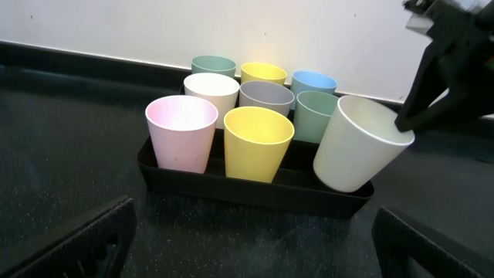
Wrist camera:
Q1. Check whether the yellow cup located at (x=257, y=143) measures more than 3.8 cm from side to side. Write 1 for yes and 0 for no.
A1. 1

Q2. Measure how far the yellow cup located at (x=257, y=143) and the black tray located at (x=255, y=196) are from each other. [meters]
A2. Around 0.067 m, point to point.

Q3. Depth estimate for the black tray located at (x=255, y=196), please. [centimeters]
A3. I'd say 27.4 cm.

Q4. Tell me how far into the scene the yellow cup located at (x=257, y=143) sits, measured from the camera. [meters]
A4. Somewhere near 0.242 m.

